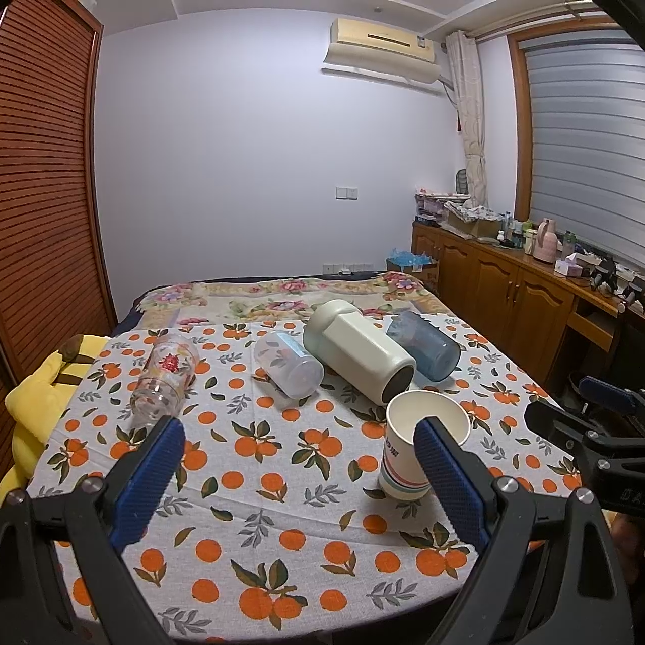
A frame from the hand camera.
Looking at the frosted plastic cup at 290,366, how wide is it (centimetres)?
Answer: 5.3 centimetres
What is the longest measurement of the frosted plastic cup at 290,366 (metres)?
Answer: 0.095 metres
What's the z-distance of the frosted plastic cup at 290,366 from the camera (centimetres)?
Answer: 34.9 centimetres
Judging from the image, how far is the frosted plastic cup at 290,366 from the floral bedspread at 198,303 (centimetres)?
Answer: 103.0 centimetres
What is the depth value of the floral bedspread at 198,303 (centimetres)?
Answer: 127.1 centimetres
